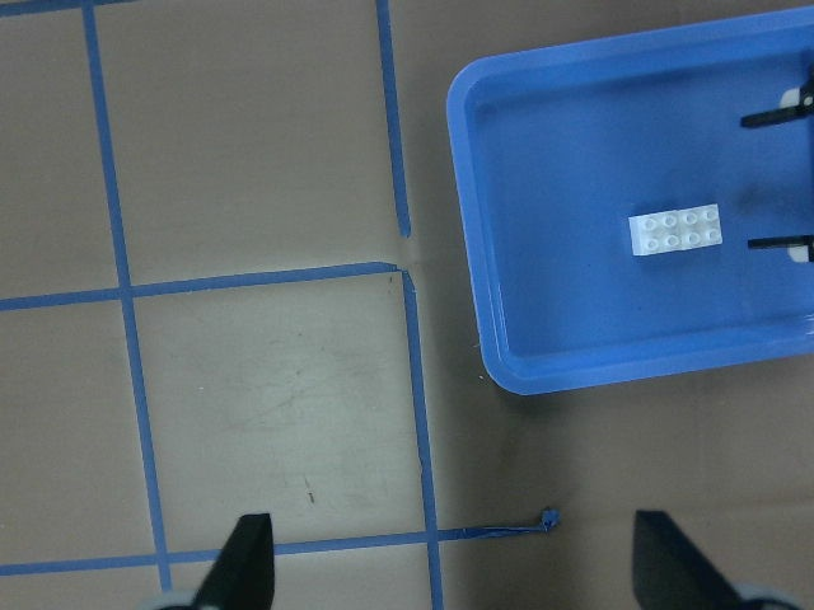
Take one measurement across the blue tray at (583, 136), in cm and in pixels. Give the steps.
Physical size ≈ 26.6 cm
Edges: (626, 35), (675, 371)
Size in the image = √((675 − 626)² + (371 − 35)²) = 340 px
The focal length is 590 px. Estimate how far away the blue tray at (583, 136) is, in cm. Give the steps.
Distance = focal length × physical size ÷ size in the image = 590 × 26.6 ÷ 340 = 46.2 cm
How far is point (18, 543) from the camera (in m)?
0.529
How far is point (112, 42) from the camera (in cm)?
48.9
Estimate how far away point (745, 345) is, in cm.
47.5
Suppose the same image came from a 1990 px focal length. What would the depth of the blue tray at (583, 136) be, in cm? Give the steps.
Distance = focal length × physical size ÷ size in the image = 1990 × 26.6 ÷ 340 = 155.7 cm
